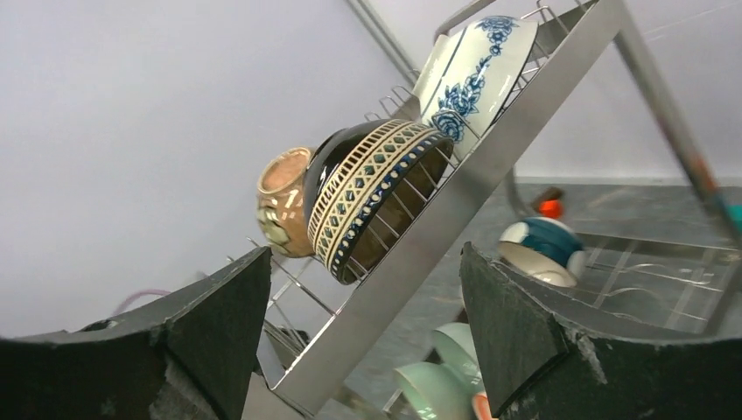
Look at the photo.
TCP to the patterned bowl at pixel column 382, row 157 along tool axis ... 63mm.
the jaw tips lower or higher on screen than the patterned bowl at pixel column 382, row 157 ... Lower.
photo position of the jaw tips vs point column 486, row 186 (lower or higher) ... Lower.
